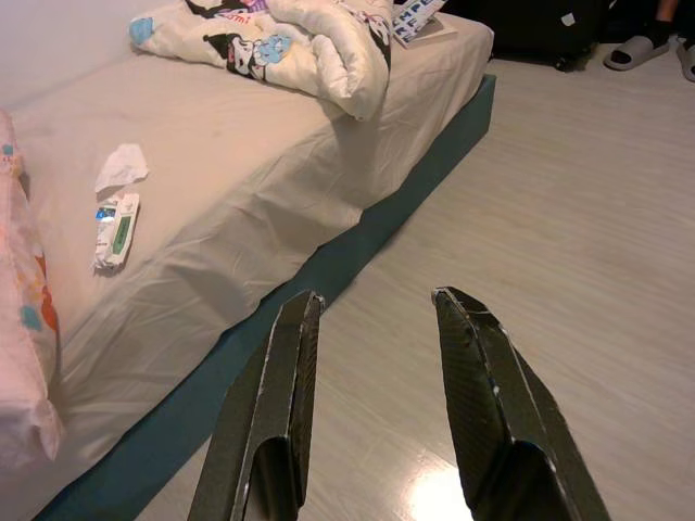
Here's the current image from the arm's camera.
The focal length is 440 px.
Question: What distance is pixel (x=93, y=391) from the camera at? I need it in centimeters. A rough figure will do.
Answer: 60 cm

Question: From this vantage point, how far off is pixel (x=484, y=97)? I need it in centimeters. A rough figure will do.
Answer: 117 cm

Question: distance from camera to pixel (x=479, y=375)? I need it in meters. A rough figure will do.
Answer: 0.08 m

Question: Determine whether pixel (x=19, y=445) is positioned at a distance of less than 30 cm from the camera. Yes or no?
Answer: no

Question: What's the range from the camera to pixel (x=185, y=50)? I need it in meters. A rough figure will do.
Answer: 1.05 m

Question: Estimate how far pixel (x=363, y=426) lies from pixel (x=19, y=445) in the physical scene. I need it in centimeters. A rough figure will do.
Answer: 56 cm

